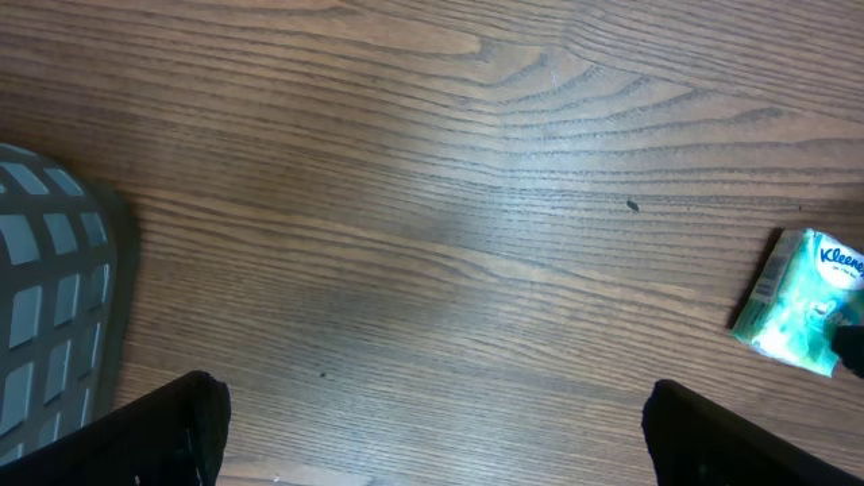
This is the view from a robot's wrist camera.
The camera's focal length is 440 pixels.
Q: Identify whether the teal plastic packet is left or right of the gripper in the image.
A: right
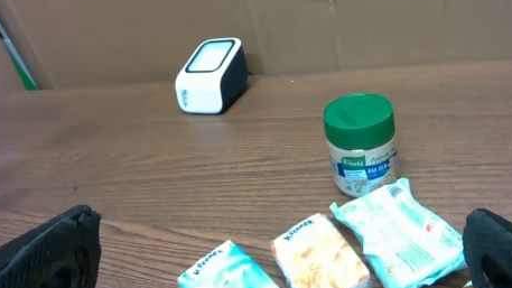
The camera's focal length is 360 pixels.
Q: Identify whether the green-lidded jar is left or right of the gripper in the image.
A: right
